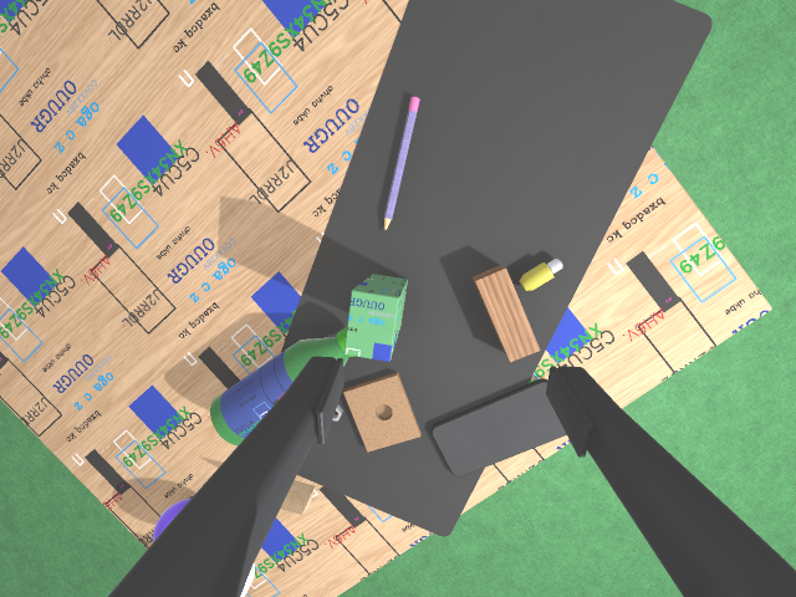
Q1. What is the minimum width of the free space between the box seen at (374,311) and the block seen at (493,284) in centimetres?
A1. 6.9 centimetres

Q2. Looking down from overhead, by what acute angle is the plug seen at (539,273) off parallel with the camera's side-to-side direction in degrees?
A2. 34°

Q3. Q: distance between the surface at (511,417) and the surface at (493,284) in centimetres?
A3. 15.9 centimetres

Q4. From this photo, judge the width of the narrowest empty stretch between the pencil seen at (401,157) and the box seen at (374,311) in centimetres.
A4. 4.6 centimetres

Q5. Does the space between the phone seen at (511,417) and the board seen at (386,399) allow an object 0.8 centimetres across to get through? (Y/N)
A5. Y

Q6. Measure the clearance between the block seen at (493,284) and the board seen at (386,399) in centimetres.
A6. 11.9 centimetres

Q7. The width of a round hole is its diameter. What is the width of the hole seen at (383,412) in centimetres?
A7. 2.0 centimetres

